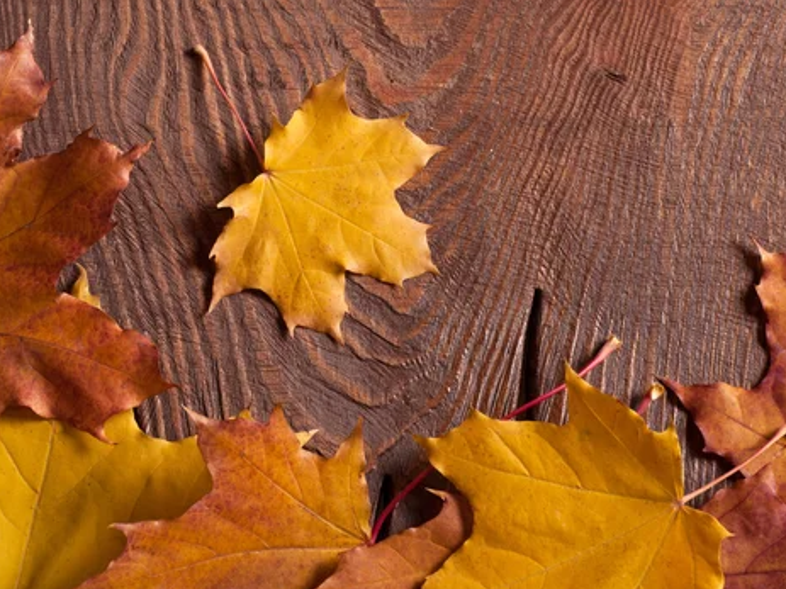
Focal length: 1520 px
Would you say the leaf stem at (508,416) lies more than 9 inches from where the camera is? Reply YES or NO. YES
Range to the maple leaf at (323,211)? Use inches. It's 17.4 inches away.
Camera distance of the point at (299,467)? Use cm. That's 42.2 centimetres.
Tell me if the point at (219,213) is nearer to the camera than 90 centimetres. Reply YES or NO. YES
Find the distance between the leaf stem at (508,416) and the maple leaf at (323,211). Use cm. About 8.2 centimetres.
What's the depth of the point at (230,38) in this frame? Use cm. Close to 45.9 centimetres.
